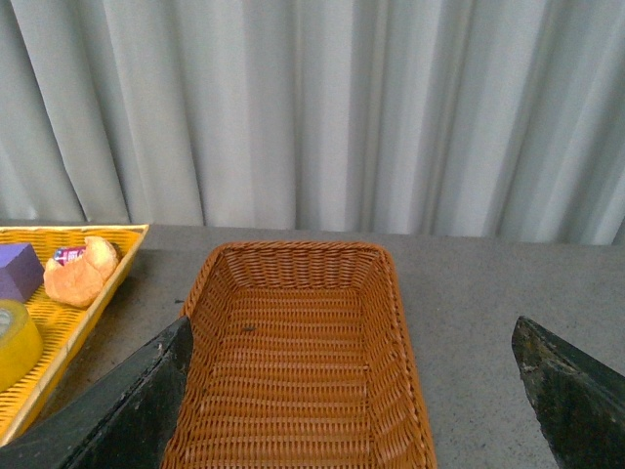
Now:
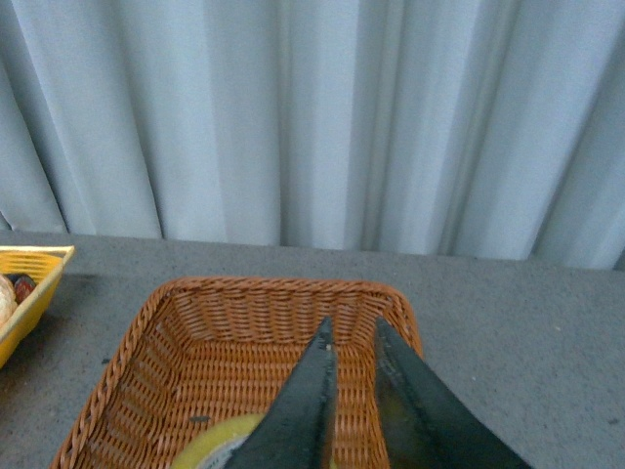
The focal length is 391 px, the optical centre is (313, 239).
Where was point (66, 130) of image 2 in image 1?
[141, 142]
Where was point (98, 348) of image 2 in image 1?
[170, 294]
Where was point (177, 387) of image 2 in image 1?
[231, 313]
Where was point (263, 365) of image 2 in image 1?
[289, 300]
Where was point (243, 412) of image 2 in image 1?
[278, 325]
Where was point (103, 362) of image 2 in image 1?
[175, 302]
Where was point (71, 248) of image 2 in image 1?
[147, 226]
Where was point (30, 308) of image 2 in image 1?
[127, 263]
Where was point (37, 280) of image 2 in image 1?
[123, 249]
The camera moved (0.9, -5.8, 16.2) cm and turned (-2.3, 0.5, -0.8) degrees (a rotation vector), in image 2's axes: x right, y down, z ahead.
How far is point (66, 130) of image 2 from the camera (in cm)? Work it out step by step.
In image 1: (141, 142)
Lens distortion: small
With the camera's turn undone = (141, 142) rotated by (2.3, -0.5, 0.8) degrees = (136, 122)
Disparity in x = 136 - 66 = 70 px
Pixels from centre = 136 - 313 = -177 px
Depth = (focal length * move right - pixels from centre * move ahead) / disparity = (391 * 0.9 - (-177) * 16.2) / 70 = (351.9 - (-2867.4)) / 70 = 3219.3 / 70 = 46.0 cm
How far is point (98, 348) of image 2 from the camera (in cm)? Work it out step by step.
In image 1: (170, 294)
Lens distortion: small
With the camera's turn undone = (170, 294) rotated by (2.3, -0.5, 0.8) degrees = (166, 276)
Disparity in y = 276 - 348 = -72 px
Pixels from centre = 276 - 239 = 37 px
Depth = (focal length * move down - pixels from centre * move ahead) / disparity = (391 * (-5.8) - 37 * 16.2) / (-72) = (-2267.8 - 599.4) / (-72) = -2867.2 / (-72) = 39.8 cm
